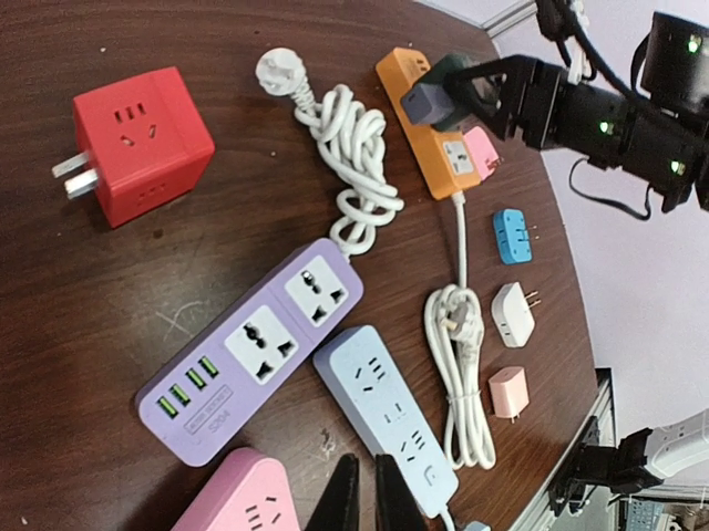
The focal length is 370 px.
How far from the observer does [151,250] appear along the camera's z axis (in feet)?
0.65

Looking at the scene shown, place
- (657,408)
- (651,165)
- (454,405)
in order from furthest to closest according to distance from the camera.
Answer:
(657,408), (454,405), (651,165)

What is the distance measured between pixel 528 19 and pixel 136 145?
71.2 centimetres

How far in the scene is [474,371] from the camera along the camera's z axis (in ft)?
1.04

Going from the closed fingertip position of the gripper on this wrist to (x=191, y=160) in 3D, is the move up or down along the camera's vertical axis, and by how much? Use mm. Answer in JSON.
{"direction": "up", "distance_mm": 111}

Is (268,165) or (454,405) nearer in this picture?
(268,165)

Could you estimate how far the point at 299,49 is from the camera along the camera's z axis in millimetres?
291

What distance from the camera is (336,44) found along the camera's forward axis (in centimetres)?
31.9

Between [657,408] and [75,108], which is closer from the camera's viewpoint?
[75,108]

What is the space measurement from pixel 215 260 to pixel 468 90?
23.3cm

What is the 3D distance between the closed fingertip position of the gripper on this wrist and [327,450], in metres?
0.17

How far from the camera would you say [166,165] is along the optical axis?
15.6cm

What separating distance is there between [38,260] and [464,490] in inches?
15.80

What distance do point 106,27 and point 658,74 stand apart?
0.38 metres

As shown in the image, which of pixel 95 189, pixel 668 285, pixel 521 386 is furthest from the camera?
pixel 668 285

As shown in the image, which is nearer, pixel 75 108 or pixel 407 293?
pixel 75 108

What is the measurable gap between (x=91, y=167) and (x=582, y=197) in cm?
67.9

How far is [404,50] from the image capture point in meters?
0.33

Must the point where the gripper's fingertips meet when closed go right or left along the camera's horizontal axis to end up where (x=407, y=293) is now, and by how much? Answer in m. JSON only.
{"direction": "right", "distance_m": 0.036}

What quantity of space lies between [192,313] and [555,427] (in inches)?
19.43

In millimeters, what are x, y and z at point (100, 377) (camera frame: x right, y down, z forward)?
(-148, 57, 168)

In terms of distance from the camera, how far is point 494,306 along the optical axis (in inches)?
15.22

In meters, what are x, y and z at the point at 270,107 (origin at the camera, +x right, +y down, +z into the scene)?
(-0.073, -0.131, 0.264)

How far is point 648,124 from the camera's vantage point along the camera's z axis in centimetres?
18.9

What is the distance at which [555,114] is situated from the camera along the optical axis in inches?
9.04

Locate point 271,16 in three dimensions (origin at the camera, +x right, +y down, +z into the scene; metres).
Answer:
(-0.084, -0.239, 0.277)

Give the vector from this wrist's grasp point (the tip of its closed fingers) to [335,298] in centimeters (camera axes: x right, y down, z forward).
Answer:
(-2.0, -3.9, 14.6)
